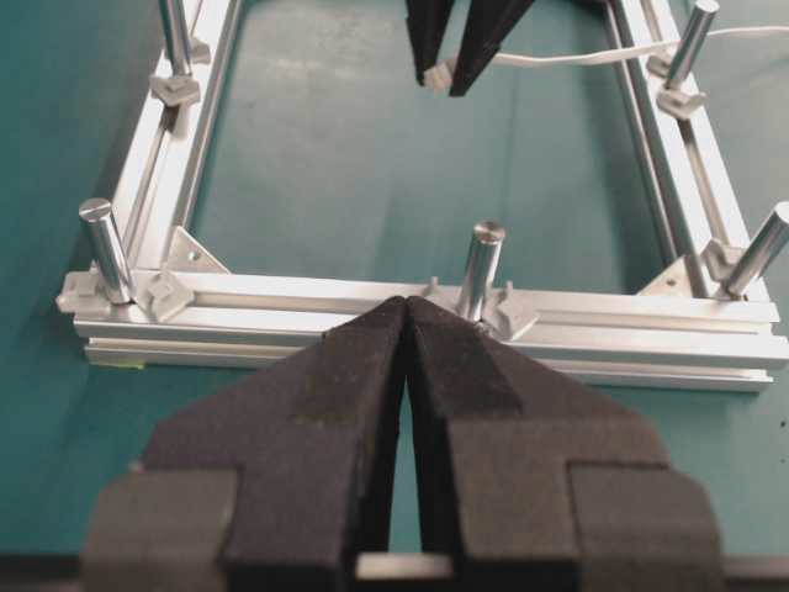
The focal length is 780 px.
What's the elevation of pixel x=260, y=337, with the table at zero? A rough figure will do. roughly 21 mm
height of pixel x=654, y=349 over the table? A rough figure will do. roughly 26 mm
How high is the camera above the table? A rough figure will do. roughly 295 mm
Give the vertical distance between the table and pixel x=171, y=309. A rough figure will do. roughly 30 mm
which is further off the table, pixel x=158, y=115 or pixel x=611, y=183 pixel x=158, y=115
